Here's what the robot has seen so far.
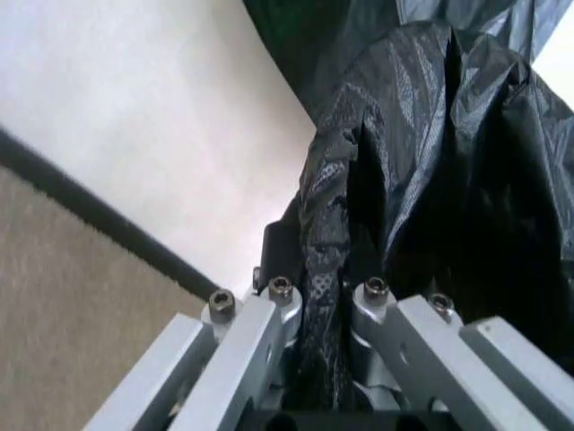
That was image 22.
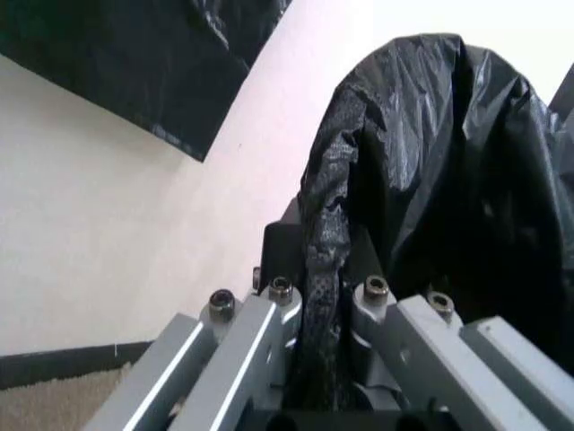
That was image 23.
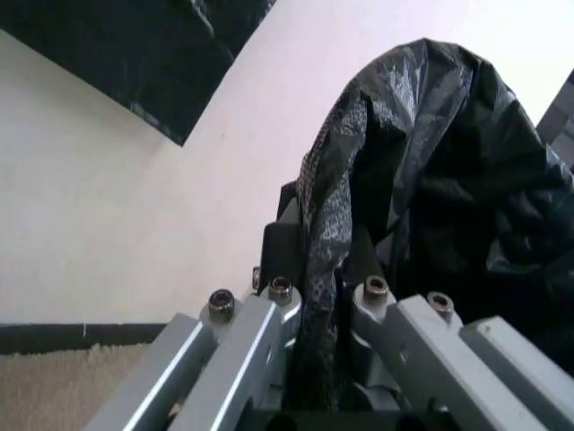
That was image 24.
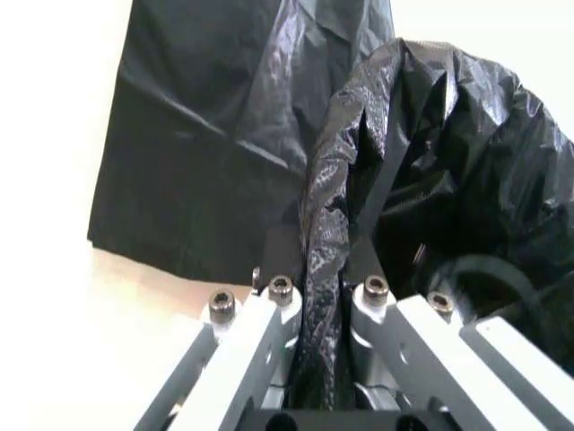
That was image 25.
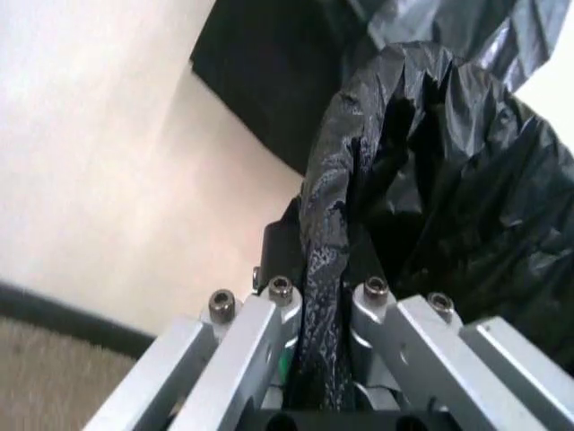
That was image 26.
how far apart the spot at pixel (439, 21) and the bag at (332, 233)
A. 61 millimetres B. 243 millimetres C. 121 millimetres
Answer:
B.
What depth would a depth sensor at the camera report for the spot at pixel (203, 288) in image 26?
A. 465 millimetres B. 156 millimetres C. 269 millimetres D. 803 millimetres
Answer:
A.
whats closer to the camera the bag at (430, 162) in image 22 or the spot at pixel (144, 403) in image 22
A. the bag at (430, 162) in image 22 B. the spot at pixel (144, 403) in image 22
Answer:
B.
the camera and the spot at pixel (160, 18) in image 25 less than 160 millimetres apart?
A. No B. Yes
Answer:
A.
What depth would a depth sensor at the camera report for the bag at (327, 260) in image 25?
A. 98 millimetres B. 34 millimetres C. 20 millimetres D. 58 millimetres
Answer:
A.
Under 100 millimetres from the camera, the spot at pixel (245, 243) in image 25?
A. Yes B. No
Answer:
B.
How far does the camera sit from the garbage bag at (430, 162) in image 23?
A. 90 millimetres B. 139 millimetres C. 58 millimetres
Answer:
B.
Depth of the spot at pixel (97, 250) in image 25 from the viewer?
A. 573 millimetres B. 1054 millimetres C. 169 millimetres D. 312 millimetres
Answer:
D.
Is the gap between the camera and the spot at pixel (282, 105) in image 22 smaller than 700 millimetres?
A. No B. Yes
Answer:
B.
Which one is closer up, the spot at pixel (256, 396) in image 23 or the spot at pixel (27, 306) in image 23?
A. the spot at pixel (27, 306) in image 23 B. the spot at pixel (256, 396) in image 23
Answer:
B.
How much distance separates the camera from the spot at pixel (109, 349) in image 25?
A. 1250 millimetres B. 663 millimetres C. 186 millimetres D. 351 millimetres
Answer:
D.
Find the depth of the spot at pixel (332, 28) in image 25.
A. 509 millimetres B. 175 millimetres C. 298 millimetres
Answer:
C.
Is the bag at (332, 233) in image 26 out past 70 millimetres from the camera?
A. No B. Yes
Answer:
B.
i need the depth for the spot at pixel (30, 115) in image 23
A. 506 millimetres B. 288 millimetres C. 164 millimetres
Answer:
B.
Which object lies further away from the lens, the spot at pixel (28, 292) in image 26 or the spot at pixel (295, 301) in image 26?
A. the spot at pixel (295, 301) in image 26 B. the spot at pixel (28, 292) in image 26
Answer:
B.
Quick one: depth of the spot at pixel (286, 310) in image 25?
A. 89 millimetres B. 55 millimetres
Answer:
A.
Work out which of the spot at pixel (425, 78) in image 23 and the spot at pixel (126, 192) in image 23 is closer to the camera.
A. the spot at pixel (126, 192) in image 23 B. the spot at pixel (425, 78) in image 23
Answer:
B.
